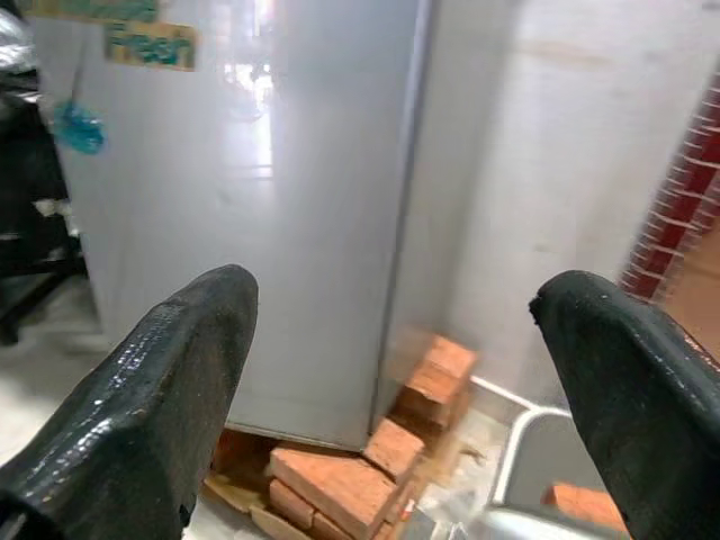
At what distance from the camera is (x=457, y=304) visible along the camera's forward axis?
102.7cm

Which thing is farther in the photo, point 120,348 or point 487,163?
point 487,163

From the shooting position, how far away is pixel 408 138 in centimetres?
46.5

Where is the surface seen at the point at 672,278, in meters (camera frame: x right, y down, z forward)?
(0.537, 0.024, 0.760)

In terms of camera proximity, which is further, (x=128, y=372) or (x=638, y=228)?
(x=638, y=228)

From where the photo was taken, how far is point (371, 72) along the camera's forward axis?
1.382ft

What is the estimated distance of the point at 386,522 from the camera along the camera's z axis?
78.8 centimetres

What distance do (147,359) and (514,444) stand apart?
0.591 metres

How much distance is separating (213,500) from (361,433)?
390 millimetres

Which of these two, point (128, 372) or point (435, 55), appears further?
point (435, 55)

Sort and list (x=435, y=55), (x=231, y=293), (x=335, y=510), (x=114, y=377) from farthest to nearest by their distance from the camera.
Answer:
1. (x=335, y=510)
2. (x=435, y=55)
3. (x=231, y=293)
4. (x=114, y=377)

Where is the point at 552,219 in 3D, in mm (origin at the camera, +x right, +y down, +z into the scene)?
(372, -85, 855)

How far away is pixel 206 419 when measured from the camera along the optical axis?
7.9 centimetres

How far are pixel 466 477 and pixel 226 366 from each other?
40.17 inches

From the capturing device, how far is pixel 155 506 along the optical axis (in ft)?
0.205

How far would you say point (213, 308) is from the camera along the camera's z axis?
79 mm

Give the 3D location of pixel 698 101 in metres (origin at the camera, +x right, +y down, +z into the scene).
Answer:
(0.510, -0.244, 0.668)

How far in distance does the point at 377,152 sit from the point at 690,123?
0.545 meters

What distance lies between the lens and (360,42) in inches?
16.26

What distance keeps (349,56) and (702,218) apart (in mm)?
634

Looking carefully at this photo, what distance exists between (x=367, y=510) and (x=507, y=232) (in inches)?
22.54

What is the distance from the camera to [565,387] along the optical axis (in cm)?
9.0

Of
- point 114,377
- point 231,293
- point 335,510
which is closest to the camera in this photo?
point 114,377
